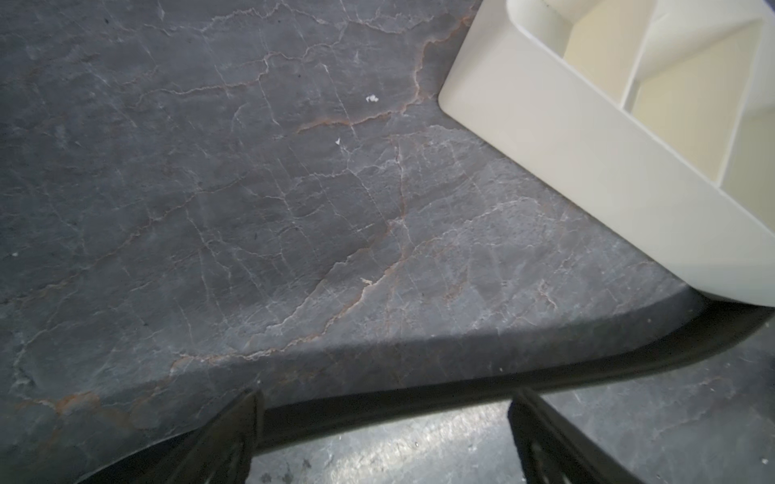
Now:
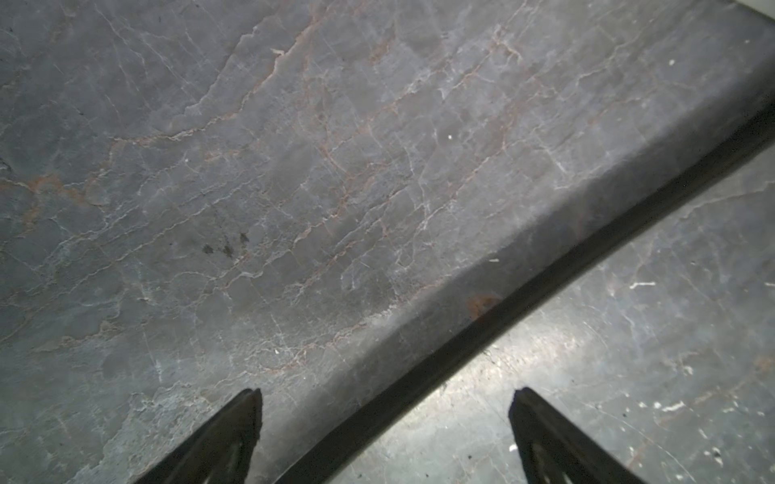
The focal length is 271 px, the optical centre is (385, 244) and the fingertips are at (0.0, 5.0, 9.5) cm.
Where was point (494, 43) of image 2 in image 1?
[539, 294]
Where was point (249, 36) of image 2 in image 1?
[342, 264]
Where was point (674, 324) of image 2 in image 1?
out of view
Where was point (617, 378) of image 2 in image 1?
out of view
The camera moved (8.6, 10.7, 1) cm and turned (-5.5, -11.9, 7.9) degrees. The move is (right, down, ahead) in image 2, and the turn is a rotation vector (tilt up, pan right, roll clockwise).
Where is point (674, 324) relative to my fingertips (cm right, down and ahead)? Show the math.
Same point in image 1: out of view, so can't triangulate
Estimated depth ≈ 16.3 cm
Right of the camera ≈ 17.5 cm
Down from the camera ≈ 4.5 cm
From the fingertips = (right, down, depth) - fingertips = (17.5, 4.5, 16.3) - (0.0, 5.0, 9.5) = (17.5, -0.5, 6.8) cm
Would the fingertips close on that exact spot? no
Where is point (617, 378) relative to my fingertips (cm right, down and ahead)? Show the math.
Same point in image 1: out of view, so can't triangulate
Estimated depth ≈ 16.3 cm
Right of the camera ≈ 14.1 cm
Down from the camera ≈ 7.6 cm
From the fingertips = (right, down, depth) - fingertips = (14.1, 7.6, 16.3) - (0.0, 5.0, 9.5) = (14.1, 2.6, 6.8) cm
Would the fingertips close on that exact spot? no
